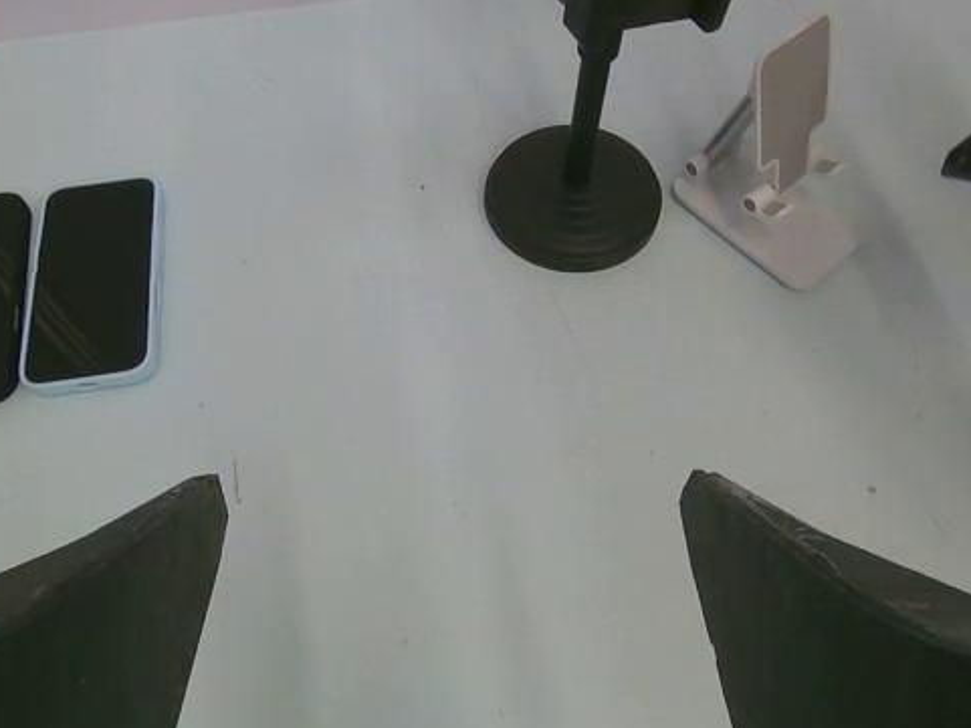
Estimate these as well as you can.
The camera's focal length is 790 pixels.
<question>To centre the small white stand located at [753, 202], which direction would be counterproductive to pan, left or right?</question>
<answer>Left.</answer>
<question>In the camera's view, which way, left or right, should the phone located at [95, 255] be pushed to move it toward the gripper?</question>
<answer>Right.</answer>
